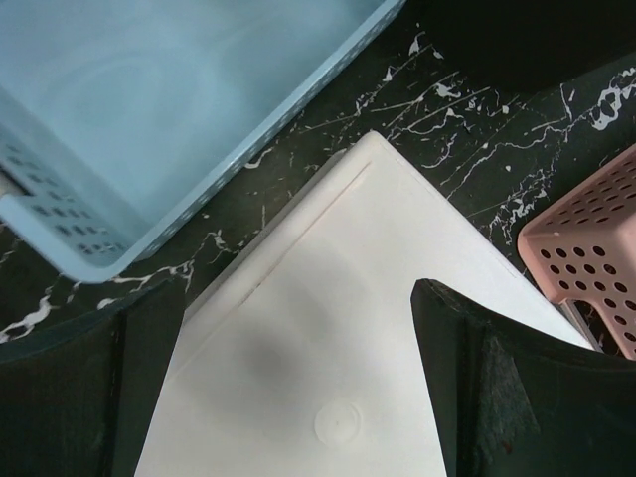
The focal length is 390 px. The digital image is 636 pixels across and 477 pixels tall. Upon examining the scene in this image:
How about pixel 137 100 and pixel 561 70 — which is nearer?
pixel 561 70

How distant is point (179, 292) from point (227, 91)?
189 millimetres

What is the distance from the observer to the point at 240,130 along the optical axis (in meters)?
0.28

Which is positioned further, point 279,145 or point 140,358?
point 279,145

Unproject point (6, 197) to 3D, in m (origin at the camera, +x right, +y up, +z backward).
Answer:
(-0.150, 0.022, -0.185)

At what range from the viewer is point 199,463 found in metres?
0.20

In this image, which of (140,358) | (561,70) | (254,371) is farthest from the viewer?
(561,70)

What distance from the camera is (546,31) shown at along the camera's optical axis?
227 mm

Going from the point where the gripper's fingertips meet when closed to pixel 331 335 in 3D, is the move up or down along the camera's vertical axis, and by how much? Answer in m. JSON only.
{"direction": "down", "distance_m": 0.032}

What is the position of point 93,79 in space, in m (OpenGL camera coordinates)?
(-0.156, 0.113, -0.269)

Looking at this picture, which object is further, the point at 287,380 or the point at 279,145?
the point at 279,145

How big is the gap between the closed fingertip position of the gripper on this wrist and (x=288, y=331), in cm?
6.2

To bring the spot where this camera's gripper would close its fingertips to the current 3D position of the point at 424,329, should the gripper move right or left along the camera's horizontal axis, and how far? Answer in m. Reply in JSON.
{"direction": "right", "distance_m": 0.045}

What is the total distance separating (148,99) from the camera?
0.898 ft

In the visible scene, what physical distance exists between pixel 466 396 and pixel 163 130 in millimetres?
257

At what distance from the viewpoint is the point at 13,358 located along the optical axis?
69 mm

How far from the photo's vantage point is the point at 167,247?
276mm

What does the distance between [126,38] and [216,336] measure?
0.22 meters

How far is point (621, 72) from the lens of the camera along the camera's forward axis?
1.105 feet

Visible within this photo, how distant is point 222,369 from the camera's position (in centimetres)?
19.8

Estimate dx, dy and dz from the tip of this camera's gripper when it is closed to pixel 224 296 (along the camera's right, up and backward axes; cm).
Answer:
(-4.0, -1.1, -5.0)

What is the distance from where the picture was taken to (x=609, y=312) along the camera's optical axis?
0.916 ft

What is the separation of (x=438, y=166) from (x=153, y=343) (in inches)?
10.08

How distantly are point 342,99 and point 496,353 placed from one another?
253 mm

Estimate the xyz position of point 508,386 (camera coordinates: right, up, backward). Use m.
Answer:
(0.039, -0.029, -0.079)

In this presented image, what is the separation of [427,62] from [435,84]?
0.76 inches

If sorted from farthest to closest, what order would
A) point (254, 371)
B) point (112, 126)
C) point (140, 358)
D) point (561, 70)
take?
point (112, 126) > point (561, 70) > point (254, 371) > point (140, 358)
